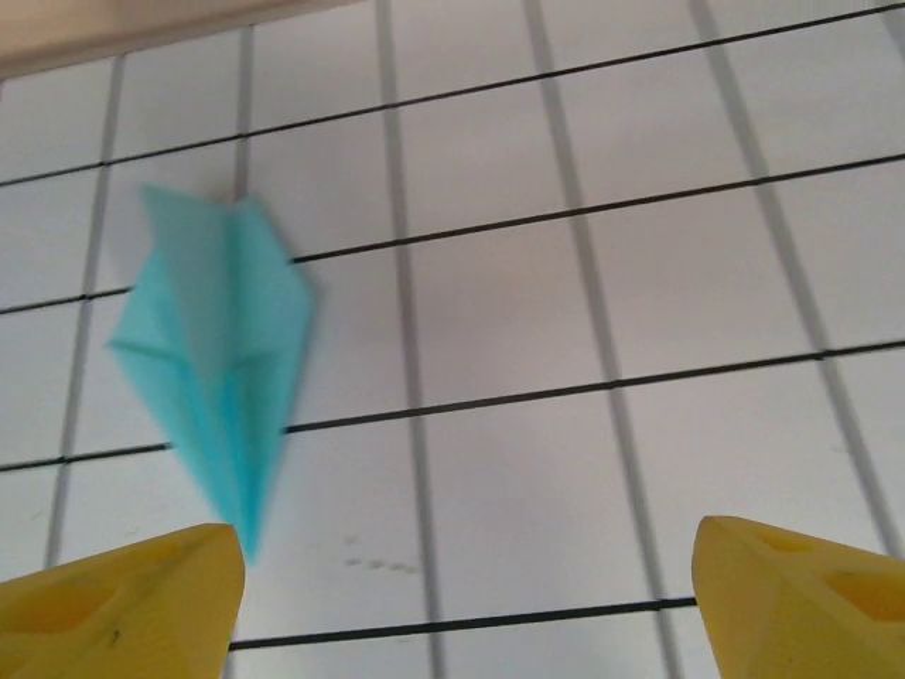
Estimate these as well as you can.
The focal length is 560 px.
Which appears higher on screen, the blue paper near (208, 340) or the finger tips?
the blue paper near (208, 340)

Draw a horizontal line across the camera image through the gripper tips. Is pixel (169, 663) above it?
nope

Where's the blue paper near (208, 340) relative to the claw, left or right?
left

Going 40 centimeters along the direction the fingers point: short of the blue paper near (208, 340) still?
nope

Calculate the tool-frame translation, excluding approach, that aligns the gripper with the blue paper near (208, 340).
left: 13.0 centimeters / down: 5.5 centimeters

